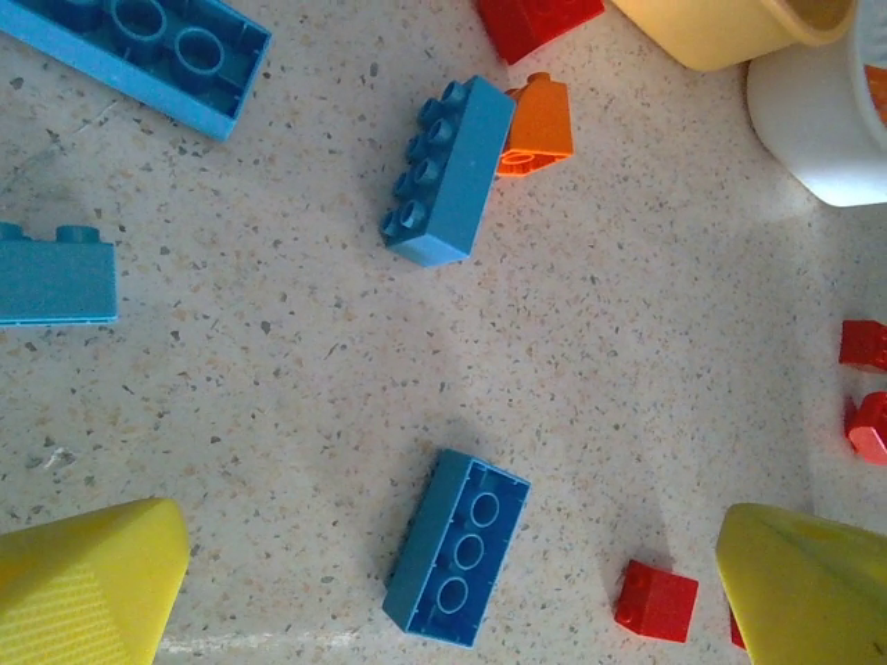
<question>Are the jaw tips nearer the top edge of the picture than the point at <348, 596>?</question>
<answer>yes</answer>
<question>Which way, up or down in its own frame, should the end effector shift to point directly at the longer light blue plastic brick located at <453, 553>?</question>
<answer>down</answer>
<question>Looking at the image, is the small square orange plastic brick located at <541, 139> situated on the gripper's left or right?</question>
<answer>right</answer>
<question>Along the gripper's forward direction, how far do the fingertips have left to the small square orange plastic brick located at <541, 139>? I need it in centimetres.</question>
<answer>14.8</answer>
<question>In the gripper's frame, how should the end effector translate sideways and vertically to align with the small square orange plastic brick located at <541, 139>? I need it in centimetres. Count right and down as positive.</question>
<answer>[3.3, -4.5]</answer>
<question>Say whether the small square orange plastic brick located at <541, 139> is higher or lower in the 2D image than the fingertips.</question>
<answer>higher</answer>
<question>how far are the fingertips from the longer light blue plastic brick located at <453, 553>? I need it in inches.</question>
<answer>4.3</answer>
